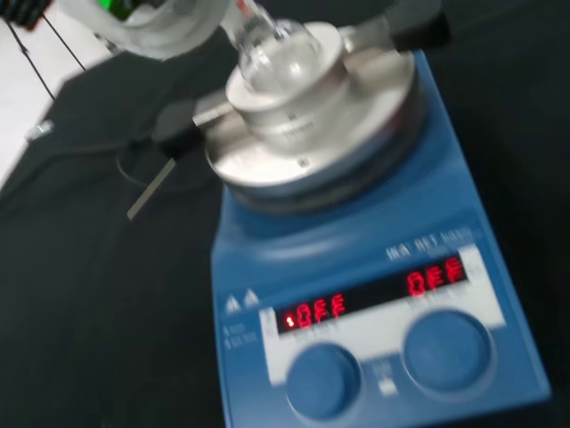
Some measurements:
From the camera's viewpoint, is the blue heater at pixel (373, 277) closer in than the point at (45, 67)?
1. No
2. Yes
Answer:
2
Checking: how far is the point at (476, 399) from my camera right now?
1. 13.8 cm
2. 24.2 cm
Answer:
2
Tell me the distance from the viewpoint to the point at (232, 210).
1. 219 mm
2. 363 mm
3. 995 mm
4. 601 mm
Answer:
2
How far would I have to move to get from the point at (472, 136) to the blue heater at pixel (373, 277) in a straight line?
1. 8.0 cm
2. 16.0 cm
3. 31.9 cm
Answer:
2
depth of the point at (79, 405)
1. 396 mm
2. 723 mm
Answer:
1
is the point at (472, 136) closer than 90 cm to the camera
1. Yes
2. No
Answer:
1
